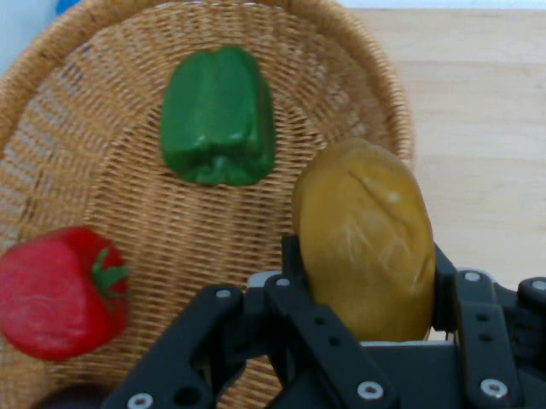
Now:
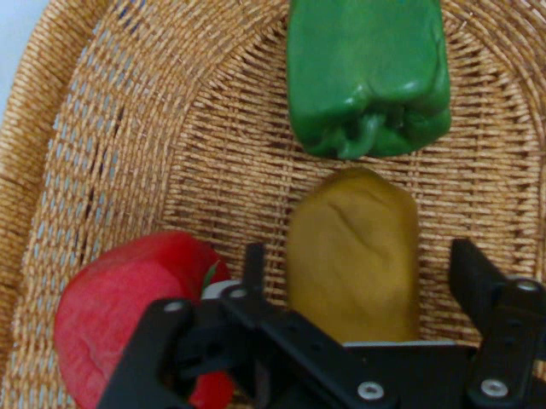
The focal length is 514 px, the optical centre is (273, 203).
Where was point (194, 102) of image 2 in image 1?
[111, 142]
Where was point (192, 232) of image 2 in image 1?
[102, 233]
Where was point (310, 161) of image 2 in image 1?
[189, 186]
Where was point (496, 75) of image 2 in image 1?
[314, 136]
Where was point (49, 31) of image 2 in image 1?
[6, 88]
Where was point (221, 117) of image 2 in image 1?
[130, 153]
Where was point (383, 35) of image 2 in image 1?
[220, 106]
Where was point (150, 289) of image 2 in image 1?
[54, 258]
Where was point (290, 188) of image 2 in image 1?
[174, 204]
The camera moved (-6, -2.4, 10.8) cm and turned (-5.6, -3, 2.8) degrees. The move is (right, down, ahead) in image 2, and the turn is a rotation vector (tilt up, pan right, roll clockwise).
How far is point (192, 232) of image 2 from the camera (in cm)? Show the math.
In image 1: (102, 233)
Lens distortion: small
Without the rotation = (102, 233) rotated by (5.6, 3, -2.8) degrees = (132, 190)
Disparity in x = 132 - 192 = -60 px
Pixels from centre = 132 - 273 = -141 px
Depth = (focal length * move right - pixels from centre * move ahead) / disparity = (514 * (-6) - (-141) * 10.8) / (-60) = (-3084 - (-1522.8)) / (-60) = -1561.2 / (-60) = 26.0 cm
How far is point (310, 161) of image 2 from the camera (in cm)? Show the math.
In image 1: (189, 186)
Lens distortion: small
Without the rotation = (189, 186) rotated by (5.6, 3, -2.8) degrees = (214, 139)
Disparity in x = 214 - 310 = -96 px
Pixels from centre = 214 - 273 = -59 px
Depth = (focal length * move right - pixels from centre * move ahead) / disparity = (514 * (-6) - (-59) * 10.8) / (-96) = (-3084 - (-637.2)) / (-96) = -2446.8 / (-96) = 25.5 cm
